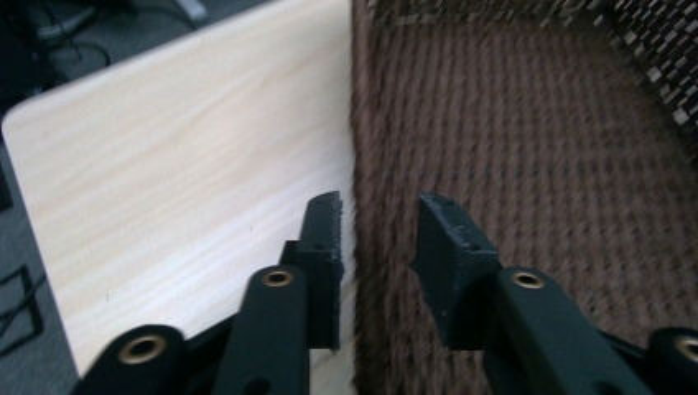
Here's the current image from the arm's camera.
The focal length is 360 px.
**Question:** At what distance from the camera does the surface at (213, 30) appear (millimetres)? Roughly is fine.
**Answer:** 370

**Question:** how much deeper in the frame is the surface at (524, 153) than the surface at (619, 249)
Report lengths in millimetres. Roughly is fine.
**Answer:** 39

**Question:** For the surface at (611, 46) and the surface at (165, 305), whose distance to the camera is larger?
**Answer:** surface at (611, 46)

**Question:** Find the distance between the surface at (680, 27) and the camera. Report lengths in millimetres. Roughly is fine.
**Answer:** 286

